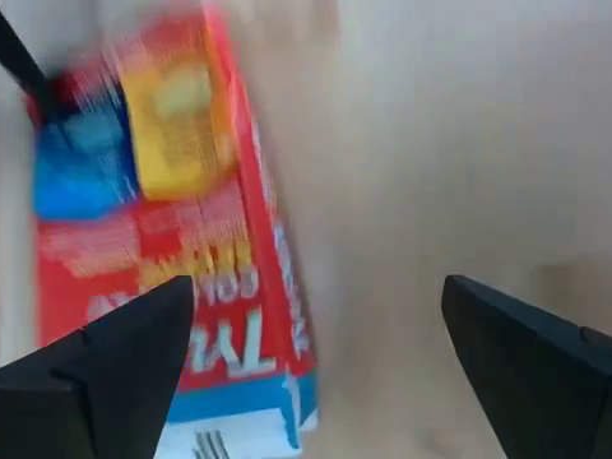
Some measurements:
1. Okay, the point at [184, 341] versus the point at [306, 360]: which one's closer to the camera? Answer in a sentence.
Measured from the camera, the closer of the point at [184, 341] and the point at [306, 360] is the point at [184, 341].
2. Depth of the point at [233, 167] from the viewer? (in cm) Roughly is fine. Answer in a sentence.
The point at [233, 167] lies at roughly 13 cm from the camera.
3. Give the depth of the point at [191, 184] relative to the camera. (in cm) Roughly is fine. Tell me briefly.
The point at [191, 184] is at a depth of 13 cm.
